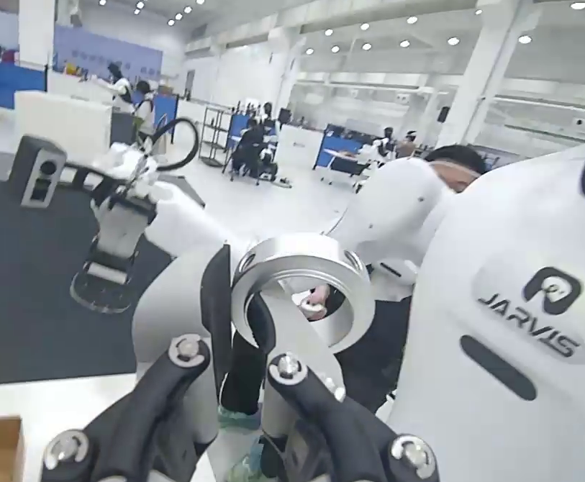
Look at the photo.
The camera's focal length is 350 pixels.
In this image, point (507, 58) is behind point (177, 370) by roughly 18.7 ft.
The segment joining point (295, 265) and point (546, 26) has a length of 24.8 ft.
Point (391, 60) is farther from the camera than point (546, 26) by 5.8 ft.
Between point (215, 8) and point (307, 208), the greater distance from the camera belongs to point (215, 8).
The camera's distance to point (295, 265) comes out to 0.4 ft.
